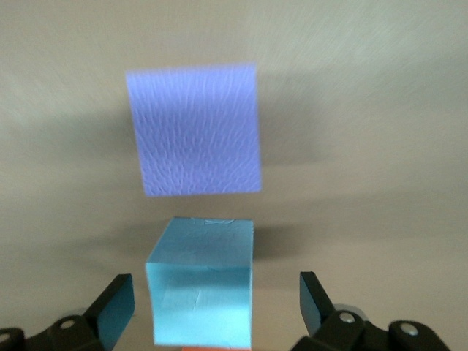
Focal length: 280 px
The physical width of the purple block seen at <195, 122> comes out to 85 mm.
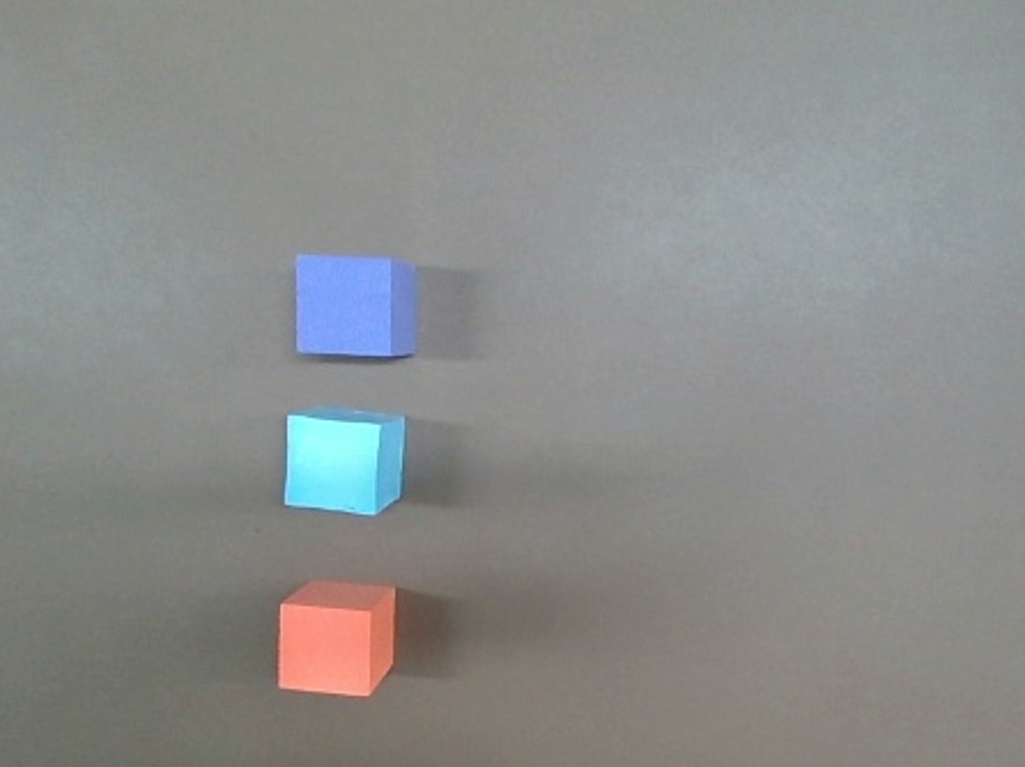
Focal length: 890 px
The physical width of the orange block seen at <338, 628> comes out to 74 mm.
